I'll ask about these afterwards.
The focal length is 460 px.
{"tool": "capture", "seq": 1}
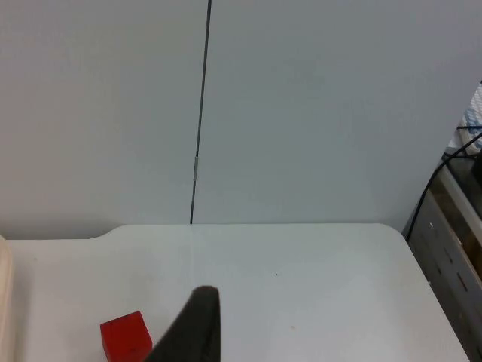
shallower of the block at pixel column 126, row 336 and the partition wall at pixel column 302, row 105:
The block
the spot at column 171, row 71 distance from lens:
56.5cm
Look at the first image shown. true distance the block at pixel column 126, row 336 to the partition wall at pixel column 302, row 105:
37.1cm
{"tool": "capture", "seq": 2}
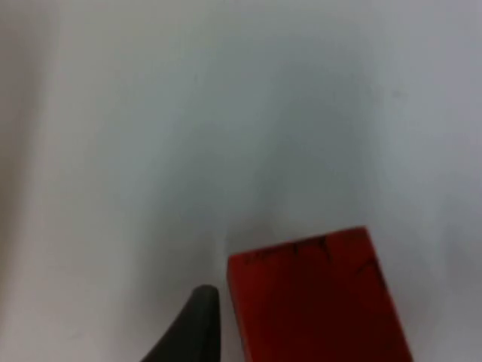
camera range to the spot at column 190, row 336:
8.7cm
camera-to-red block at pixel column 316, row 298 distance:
14.6cm
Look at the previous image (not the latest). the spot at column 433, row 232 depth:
103.6cm
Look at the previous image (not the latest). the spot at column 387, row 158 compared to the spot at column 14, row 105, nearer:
The spot at column 14, row 105
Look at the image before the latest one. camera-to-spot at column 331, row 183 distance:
74.2cm
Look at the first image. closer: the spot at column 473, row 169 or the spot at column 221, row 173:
The spot at column 221, row 173
